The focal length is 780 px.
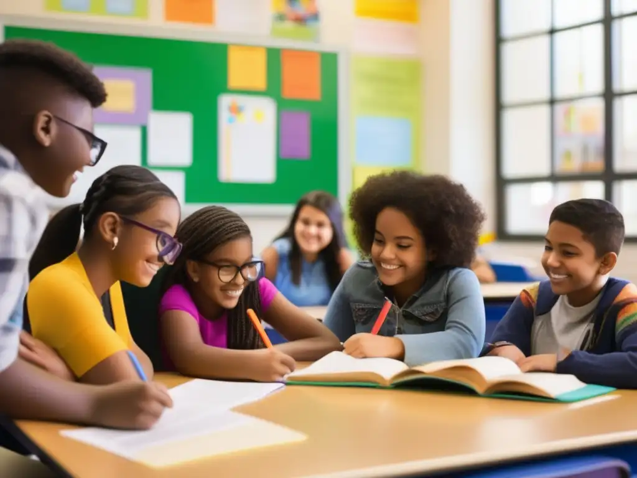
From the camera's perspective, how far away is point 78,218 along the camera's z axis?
1.47 m

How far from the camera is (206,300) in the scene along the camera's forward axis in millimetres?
1708

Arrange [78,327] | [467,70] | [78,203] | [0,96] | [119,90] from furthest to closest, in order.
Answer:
[467,70]
[119,90]
[78,203]
[78,327]
[0,96]

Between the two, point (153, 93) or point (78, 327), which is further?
point (153, 93)

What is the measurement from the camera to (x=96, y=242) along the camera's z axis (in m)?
1.40

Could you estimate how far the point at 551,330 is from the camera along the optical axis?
5.64ft

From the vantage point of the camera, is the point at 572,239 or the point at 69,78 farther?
the point at 572,239

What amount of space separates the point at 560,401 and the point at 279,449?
0.54 m

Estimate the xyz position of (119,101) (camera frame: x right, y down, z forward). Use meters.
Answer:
(-1.11, -0.76, 4.31)

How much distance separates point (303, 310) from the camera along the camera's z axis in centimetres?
194

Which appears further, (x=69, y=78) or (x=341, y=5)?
(x=341, y=5)

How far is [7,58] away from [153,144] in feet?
11.2

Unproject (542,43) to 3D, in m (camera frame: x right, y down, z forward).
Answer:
(1.51, -1.32, 5.24)

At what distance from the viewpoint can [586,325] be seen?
1.62 m

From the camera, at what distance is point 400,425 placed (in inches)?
45.3

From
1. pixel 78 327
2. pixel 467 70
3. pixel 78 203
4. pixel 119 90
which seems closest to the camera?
pixel 78 327

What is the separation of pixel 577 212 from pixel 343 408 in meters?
0.71

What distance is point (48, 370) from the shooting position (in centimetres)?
124

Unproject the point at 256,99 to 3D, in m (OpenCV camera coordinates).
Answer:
(-0.37, -0.84, 4.70)

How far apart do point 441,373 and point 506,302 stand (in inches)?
64.5

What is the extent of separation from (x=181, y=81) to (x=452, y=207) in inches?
119

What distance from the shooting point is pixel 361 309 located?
186cm

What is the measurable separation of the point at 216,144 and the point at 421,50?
70.9 inches
